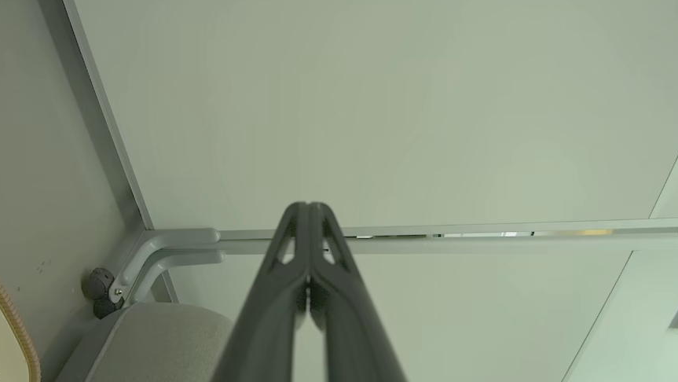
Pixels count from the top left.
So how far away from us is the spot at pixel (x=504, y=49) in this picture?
76.1 centimetres
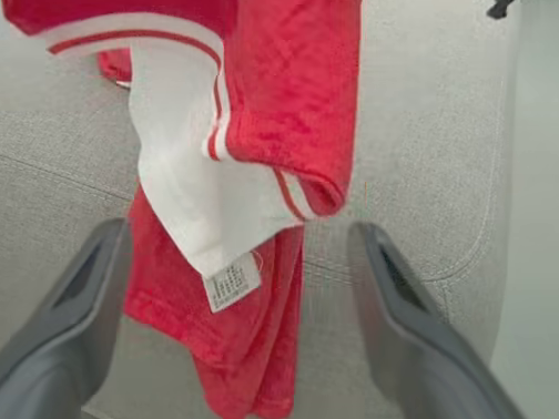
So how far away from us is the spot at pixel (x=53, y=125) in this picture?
41.7 centimetres
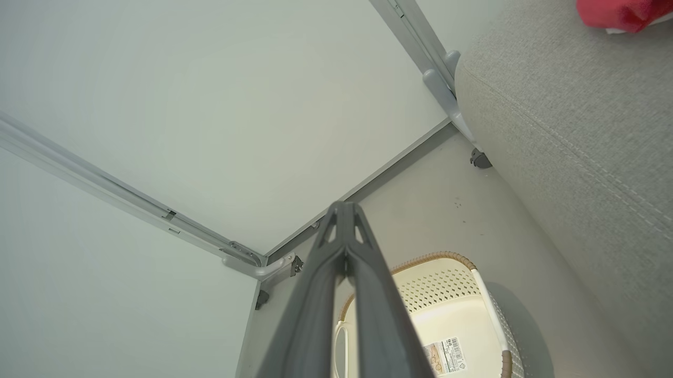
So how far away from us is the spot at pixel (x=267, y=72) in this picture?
70.5 centimetres
